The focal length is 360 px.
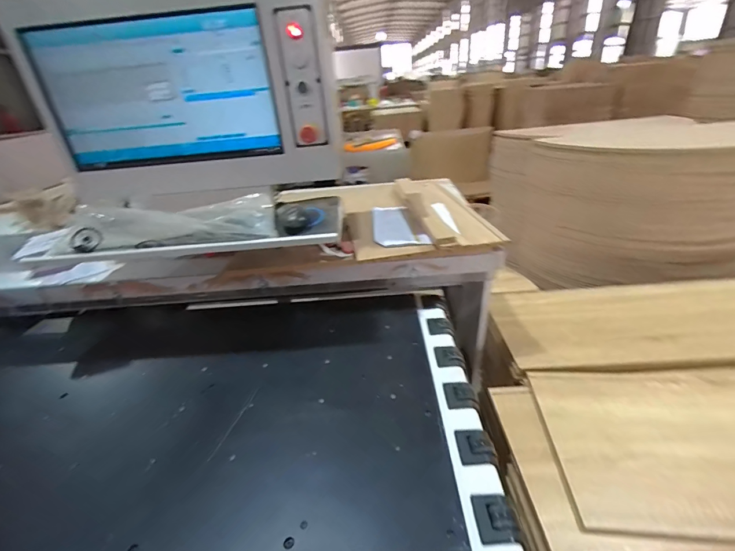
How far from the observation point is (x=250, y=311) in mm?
953

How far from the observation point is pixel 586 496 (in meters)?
0.650

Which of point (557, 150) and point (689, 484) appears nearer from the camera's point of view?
point (689, 484)

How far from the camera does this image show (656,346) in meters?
0.955

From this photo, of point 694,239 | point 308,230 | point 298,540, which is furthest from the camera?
point 694,239

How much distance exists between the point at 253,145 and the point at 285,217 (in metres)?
0.197

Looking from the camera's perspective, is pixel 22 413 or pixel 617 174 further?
pixel 617 174

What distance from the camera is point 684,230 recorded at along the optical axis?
1584mm

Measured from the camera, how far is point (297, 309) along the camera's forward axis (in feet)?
3.201

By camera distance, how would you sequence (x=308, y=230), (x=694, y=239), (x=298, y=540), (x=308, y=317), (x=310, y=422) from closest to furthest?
(x=298, y=540) → (x=310, y=422) → (x=308, y=230) → (x=308, y=317) → (x=694, y=239)

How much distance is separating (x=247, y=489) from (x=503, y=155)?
205.2cm

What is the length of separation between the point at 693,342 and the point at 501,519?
85.0cm

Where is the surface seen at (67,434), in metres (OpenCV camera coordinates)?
(-0.523, 0.278, 0.632)

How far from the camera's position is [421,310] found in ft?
2.902

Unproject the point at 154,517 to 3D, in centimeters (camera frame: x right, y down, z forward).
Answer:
(-29.4, 33.3, 50.0)

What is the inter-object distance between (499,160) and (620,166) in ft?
2.007

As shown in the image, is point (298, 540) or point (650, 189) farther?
point (650, 189)

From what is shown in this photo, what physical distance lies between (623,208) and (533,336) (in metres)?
1.101

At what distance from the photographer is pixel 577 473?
2.246 ft

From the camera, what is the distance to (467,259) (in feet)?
2.824

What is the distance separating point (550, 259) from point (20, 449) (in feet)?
6.803

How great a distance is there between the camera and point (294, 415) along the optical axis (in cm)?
62.4

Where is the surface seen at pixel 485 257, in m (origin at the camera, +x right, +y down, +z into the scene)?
(0.286, -0.043, 0.878)
